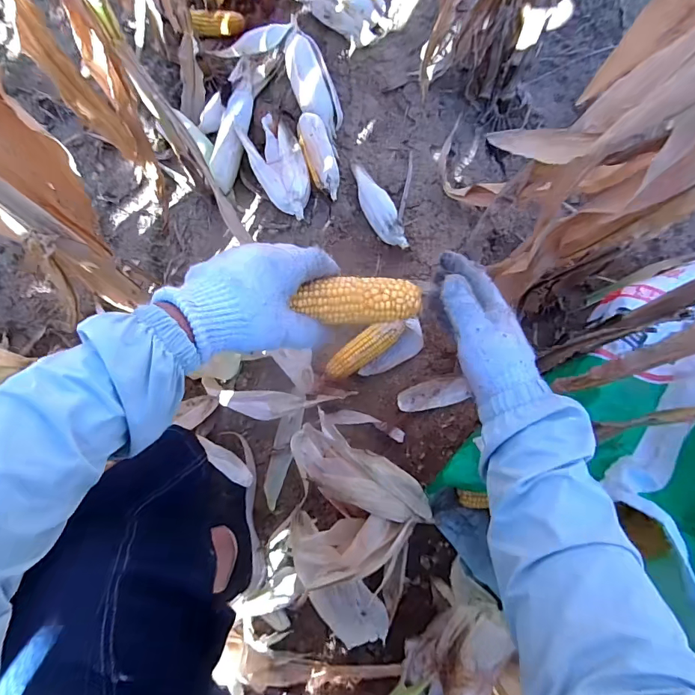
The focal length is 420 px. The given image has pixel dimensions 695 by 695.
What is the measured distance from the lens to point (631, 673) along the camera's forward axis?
10.23 inches

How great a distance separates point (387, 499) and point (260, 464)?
0.229m

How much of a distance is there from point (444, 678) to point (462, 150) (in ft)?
3.097

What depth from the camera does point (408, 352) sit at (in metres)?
0.774

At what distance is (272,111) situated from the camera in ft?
3.035

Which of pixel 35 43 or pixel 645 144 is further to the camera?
pixel 35 43

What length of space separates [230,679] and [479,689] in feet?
1.122

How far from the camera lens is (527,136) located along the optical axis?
0.448 meters

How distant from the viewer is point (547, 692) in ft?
0.926

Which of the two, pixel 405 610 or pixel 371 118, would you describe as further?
pixel 371 118

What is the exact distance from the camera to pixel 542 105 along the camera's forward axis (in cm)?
95.8

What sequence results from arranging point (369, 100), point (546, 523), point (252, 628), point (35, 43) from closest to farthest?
1. point (546, 523)
2. point (35, 43)
3. point (252, 628)
4. point (369, 100)

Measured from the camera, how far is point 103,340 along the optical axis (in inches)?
10.41

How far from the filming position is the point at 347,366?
0.751m

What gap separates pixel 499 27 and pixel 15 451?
938mm

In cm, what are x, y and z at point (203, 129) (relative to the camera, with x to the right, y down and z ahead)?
(-30.0, -45.5, 85.5)

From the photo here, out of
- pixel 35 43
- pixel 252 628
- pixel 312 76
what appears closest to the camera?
pixel 35 43

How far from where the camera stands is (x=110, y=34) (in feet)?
1.617

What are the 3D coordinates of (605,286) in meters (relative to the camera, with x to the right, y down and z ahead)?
(0.513, -0.122, 0.838)

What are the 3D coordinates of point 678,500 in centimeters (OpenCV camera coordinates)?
(38.9, 17.9, 50.4)

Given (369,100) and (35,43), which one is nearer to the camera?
(35,43)

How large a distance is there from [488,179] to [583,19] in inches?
18.94

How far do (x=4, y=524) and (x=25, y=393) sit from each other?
0.070m
